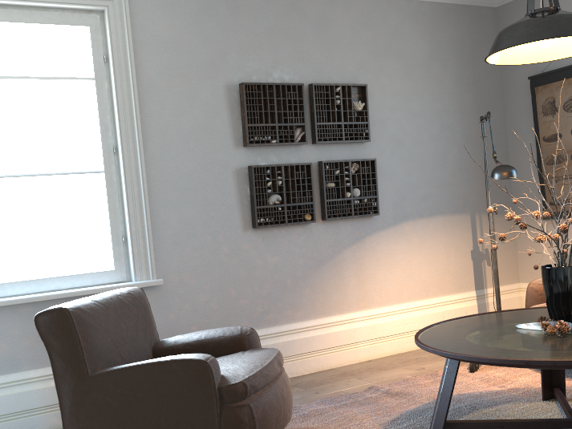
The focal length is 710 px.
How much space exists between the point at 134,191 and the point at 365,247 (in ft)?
5.79

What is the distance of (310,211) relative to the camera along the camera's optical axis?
4.90 m

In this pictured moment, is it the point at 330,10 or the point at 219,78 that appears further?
the point at 330,10

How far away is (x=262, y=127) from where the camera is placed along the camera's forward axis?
15.6ft

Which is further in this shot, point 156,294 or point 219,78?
point 219,78

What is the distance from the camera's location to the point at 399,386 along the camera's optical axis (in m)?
4.08

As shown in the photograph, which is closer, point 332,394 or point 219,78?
point 332,394

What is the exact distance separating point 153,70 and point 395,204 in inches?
80.2

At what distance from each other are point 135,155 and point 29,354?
1309 mm

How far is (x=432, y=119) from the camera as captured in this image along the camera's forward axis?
18.2 feet

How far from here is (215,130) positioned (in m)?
4.64

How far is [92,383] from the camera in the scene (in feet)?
9.53

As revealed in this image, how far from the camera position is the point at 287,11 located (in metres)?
4.96

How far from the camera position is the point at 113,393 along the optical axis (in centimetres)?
288

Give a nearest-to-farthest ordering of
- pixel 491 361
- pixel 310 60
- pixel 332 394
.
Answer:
pixel 491 361 → pixel 332 394 → pixel 310 60

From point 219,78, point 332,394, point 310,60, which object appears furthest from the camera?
point 310,60

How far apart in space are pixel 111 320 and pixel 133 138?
150 cm

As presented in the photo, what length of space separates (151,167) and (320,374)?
177 cm

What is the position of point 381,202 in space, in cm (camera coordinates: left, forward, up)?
(-71, 527, 9)

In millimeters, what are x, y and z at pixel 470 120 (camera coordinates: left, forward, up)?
(-1483, 5752, 753)

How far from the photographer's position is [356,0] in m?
5.25

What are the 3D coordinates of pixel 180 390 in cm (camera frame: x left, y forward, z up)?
(42, 282, -70)

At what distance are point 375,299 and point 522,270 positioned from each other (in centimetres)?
150
